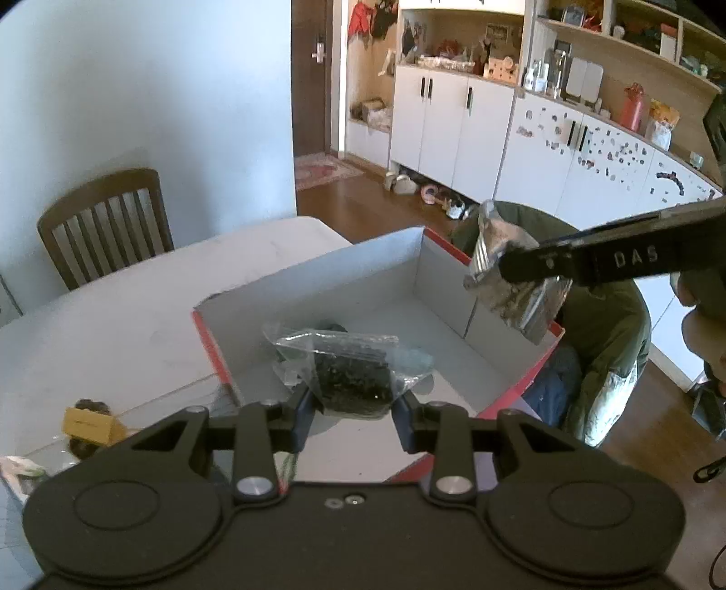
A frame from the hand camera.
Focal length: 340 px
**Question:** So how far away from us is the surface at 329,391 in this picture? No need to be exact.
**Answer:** ~5 in

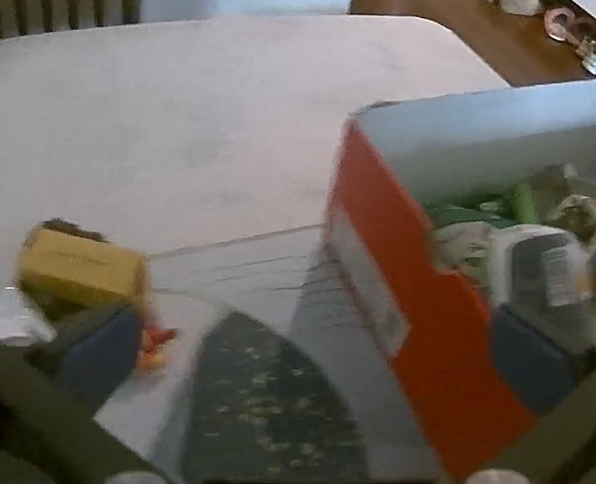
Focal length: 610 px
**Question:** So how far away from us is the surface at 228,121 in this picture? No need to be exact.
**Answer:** ~20 in

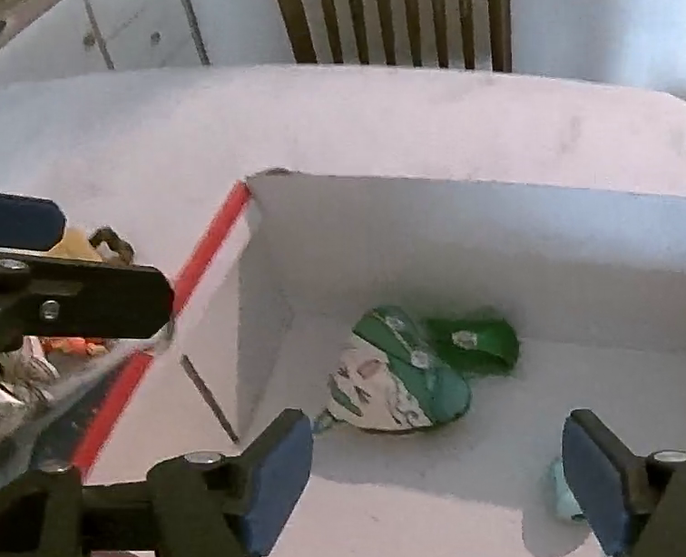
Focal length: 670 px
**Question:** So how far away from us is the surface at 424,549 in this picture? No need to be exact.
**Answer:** ~12 in

